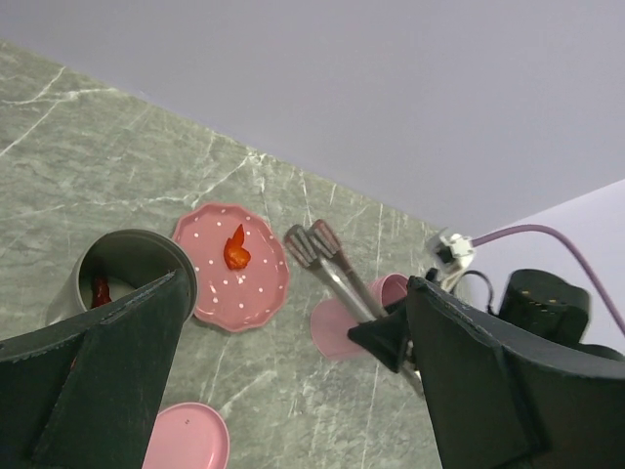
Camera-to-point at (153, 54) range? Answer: 53.7cm
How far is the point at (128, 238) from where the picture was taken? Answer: 35.7cm
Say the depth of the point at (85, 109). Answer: 52.5cm
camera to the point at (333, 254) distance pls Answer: 49.0cm
